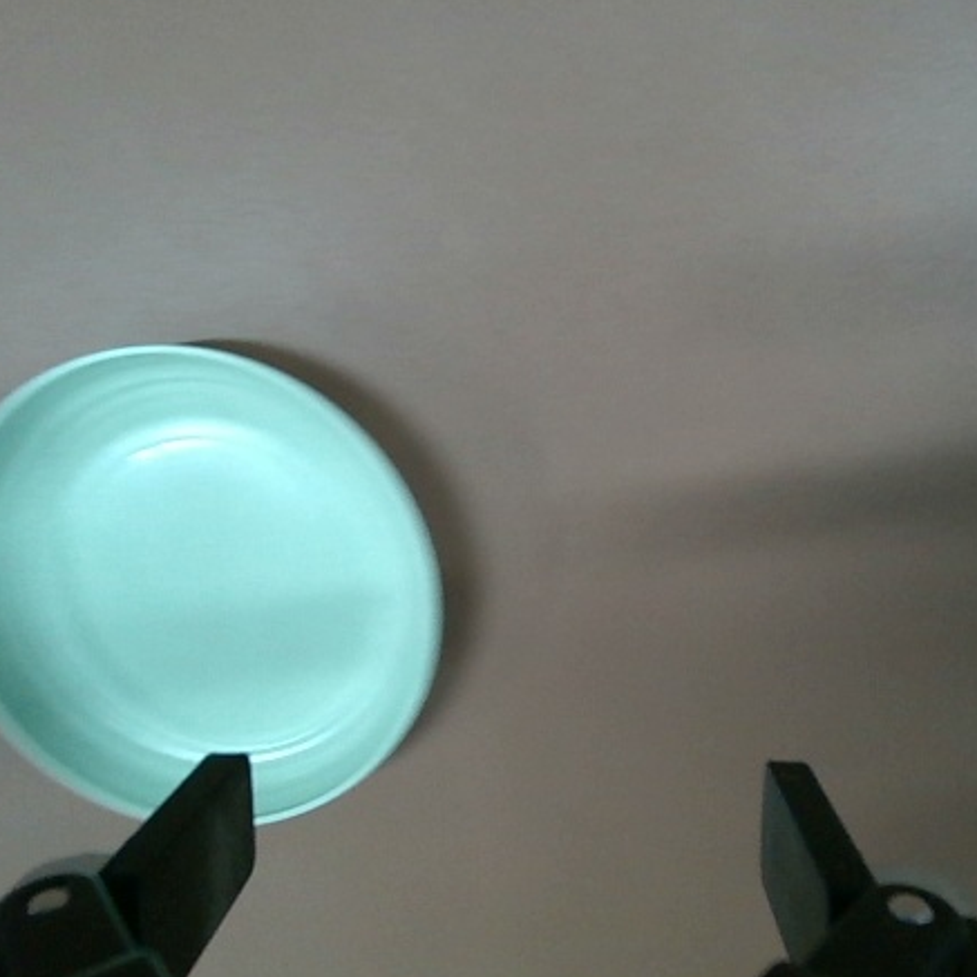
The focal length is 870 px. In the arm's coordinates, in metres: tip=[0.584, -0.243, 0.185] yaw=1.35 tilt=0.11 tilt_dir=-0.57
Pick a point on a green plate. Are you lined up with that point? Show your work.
Green plate: at (186, 564)
Spot straight below the gripper: (556, 537)
Error right in the picture ≈ -0.154 m
Error up in the picture ≈ -0.010 m
Picture right, in the arm's axes = (cos(yaw), sin(yaw)) = (cos(1.35), sin(1.35)) = (0.219, 0.976)
Picture up, in the arm's axes = (-sin(yaw), cos(yaw)) = (-0.976, 0.219)
Move = error right × picture right + error up × picture up = -0.154 × (0.219, 0.976) + (-0.010) × (-0.976, 0.219) = (-0.024, -0.152) m
Target = tip + move = (0.584, -0.243) + (-0.024, -0.152) = (0.560, -0.395) m
Distance to move = √((-0.024)² + (-0.152)²) = 0.154 m
Lined up (within 0.02 m)? 0.154 ≥ 0.02, so no
